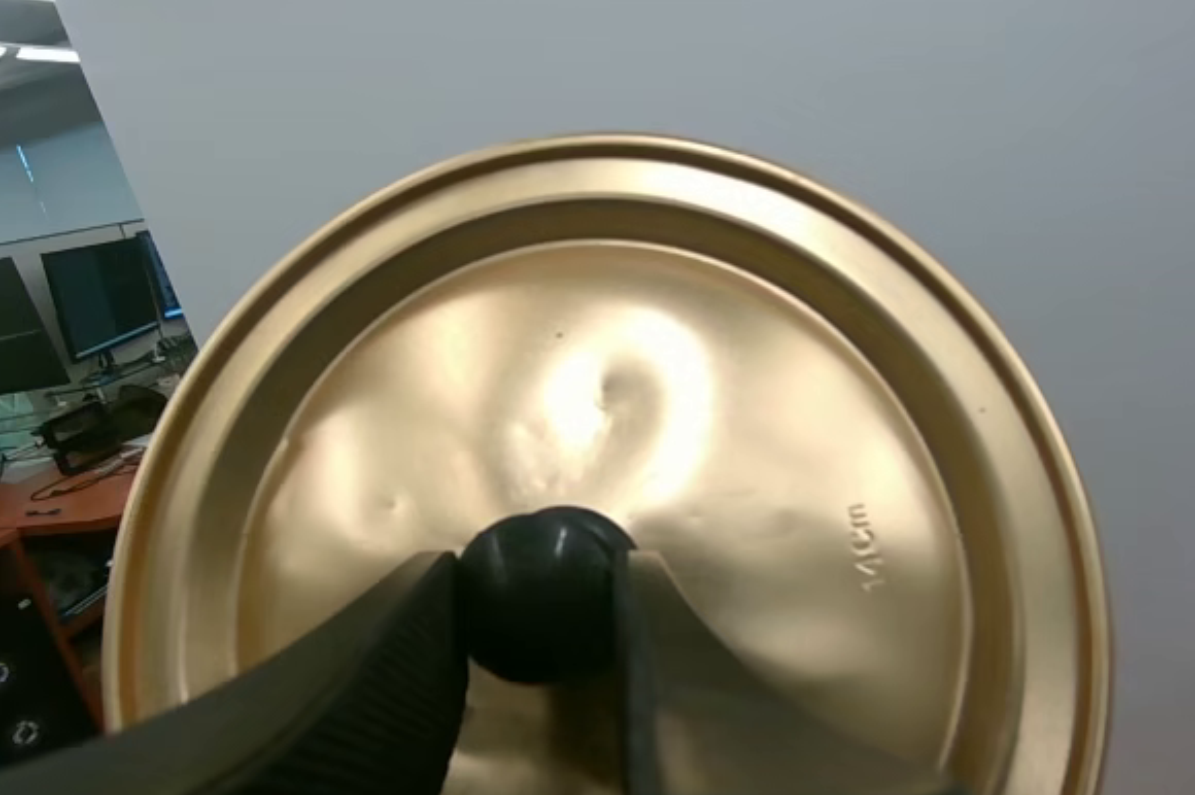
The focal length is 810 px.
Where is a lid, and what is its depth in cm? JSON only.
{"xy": [662, 334], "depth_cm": 14.6}
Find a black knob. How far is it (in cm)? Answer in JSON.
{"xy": [534, 571], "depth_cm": 12.1}
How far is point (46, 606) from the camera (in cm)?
192.0
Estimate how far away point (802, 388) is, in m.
0.140
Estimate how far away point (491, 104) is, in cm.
43.9
